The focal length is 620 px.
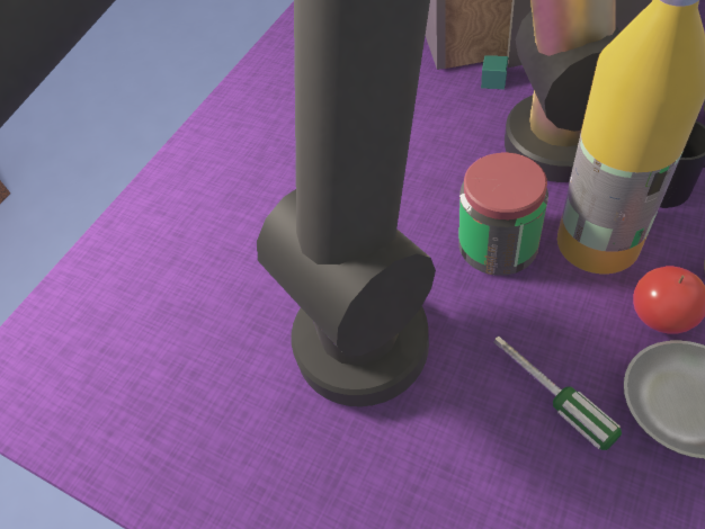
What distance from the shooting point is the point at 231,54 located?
6.927ft

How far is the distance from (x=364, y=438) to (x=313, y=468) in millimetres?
55

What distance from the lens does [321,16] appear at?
345 mm

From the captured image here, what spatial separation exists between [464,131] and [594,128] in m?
0.29

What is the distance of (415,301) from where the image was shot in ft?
1.75

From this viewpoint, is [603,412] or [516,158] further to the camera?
[516,158]

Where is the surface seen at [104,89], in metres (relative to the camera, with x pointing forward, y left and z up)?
(2.081, 0.827, 0.583)

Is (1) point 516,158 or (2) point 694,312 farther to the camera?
(1) point 516,158

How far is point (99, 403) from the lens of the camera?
649mm

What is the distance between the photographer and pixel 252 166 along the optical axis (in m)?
0.83

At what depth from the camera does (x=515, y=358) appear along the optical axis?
0.60 metres

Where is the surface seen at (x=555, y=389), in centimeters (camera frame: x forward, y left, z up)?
(58.0, -18.9, -11.7)

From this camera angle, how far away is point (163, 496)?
58.4 centimetres

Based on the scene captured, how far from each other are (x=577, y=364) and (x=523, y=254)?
4.81 inches

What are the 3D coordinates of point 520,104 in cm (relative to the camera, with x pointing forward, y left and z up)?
(78.6, -21.2, 20.2)

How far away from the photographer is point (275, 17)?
2.21 m

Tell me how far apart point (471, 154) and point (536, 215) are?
0.21 metres

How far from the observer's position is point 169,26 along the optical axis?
2.26 m

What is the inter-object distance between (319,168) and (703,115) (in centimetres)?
60.4

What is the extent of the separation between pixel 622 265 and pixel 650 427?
0.583ft
